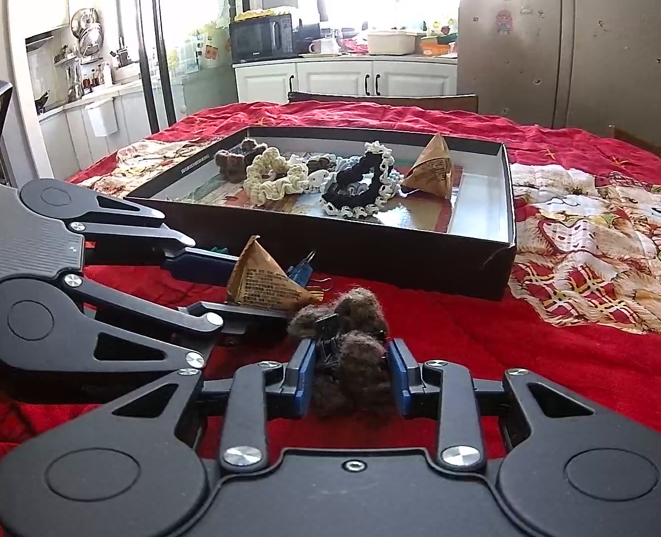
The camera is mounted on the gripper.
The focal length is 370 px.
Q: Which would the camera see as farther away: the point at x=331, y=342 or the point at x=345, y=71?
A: That's the point at x=345, y=71.
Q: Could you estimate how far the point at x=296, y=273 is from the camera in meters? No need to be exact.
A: Somewhere near 0.24 m.
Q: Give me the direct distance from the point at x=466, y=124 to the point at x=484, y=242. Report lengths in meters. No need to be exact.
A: About 0.41 m.
